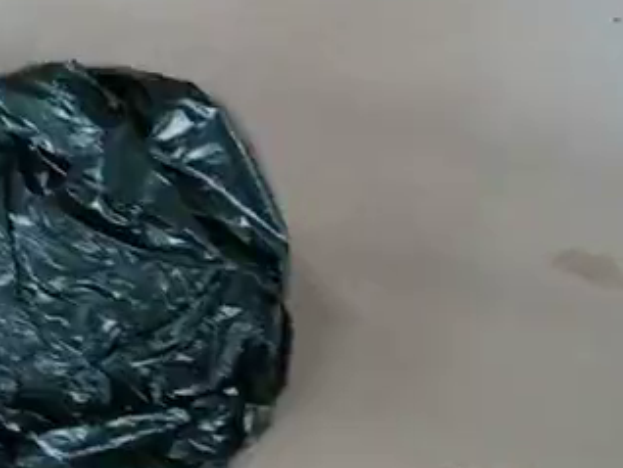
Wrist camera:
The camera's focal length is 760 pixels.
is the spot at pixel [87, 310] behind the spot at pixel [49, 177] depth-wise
Yep.
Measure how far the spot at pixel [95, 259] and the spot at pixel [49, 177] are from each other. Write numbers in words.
Ten centimetres.
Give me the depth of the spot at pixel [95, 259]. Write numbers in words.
Fifty-nine centimetres.
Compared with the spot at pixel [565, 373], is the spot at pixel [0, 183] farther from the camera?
Nope.
